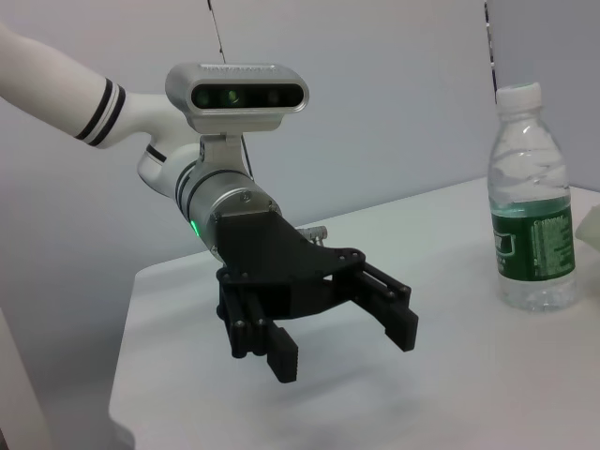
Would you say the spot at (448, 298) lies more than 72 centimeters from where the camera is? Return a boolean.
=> false
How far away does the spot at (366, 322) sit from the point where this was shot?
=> approximately 51 centimeters
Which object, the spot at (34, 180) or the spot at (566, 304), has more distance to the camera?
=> the spot at (34, 180)
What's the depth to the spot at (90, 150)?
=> approximately 80 centimeters
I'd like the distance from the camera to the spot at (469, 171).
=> approximately 94 centimeters
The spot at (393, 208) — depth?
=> approximately 87 centimeters
